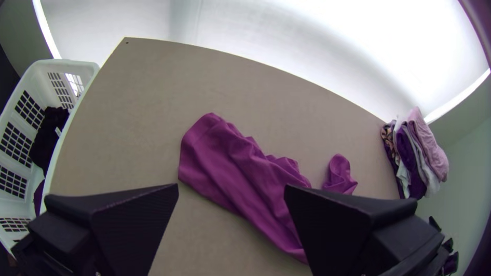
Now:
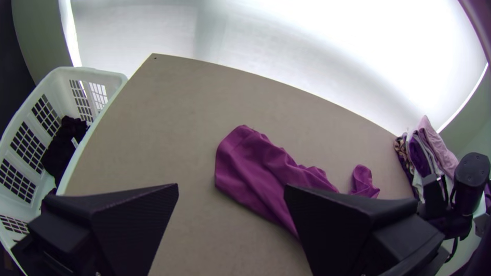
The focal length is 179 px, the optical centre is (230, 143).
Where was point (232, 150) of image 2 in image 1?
[197, 141]
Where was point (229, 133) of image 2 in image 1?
[195, 122]
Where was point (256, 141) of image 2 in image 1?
[221, 132]
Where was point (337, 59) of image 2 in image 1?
[323, 40]
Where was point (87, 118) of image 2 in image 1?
[68, 106]
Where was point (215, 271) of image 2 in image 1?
[181, 259]
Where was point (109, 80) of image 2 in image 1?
[82, 70]
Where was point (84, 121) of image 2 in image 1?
[65, 109]
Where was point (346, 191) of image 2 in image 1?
[320, 185]
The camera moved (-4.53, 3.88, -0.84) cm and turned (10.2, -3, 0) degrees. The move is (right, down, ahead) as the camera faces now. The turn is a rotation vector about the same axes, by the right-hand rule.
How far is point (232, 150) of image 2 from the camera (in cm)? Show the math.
In image 1: (197, 141)
Lens distortion: small
With the camera's turn undone = (197, 141) rotated by (-10.2, 3, 0) degrees = (206, 173)
Shift in x = 206 − 232 = -26 px
Pixels from centre = 206 − 230 = -24 px
Depth = (focal length × move right − pixels from centre × move ahead) ÷ shift = (179 × (-4.53) − (-24) × (-0.84)) ÷ (-26) = (-810.87 − 20.16) ÷ (-26) = -831.03 ÷ (-26) = 32.0 cm
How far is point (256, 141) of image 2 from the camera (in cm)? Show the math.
In image 1: (221, 132)
Lens distortion: small
With the camera's turn undone = (221, 132) rotated by (-10.2, 3, 0) degrees = (230, 164)
Shift in x = 230 − 256 = -26 px
Pixels from centre = 230 − 230 = 0 px
Depth = (focal length × move right − pixels from centre × move ahead) ÷ shift = (179 × (-4.53) − 0 × (-0.84)) ÷ (-26) = (-810.87 − 0) ÷ (-26) = -810.87 ÷ (-26) = 31.2 cm
